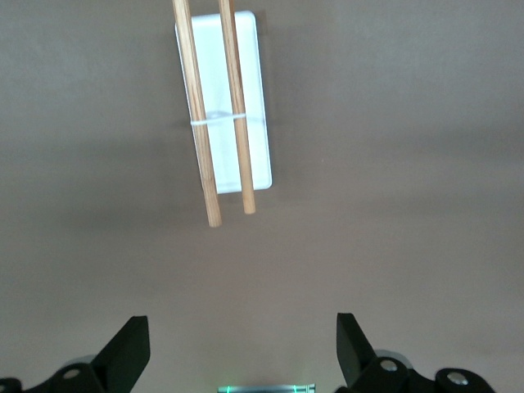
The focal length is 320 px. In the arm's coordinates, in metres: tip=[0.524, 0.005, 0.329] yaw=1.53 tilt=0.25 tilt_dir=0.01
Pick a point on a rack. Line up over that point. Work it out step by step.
Rack: at (223, 107)
Going straight down, the gripper lands at: (252, 185)
Offset right in the picture ≈ -0.039 m
Offset up in the picture ≈ 0.088 m
Picture right, in the arm's axes = (cos(yaw), sin(yaw)) = (cos(1.53), sin(1.53)) = (0.041, 0.999)
Picture up, in the arm's axes = (-sin(yaw), cos(yaw)) = (-0.999, 0.041)
Move = offset right * picture right + offset up * picture up = -0.039 * (0.041, 0.999) + 0.088 * (-0.999, 0.041) = (-0.090, -0.035) m
New position = tip + move = (0.524, 0.005) + (-0.090, -0.035) = (0.434, -0.030) m
Distance to move = sqrt((-0.090)^2 + (-0.035)^2) = 0.097 m
Lined up before the move (within 0.02 m)? 0.097 >= 0.02, so no
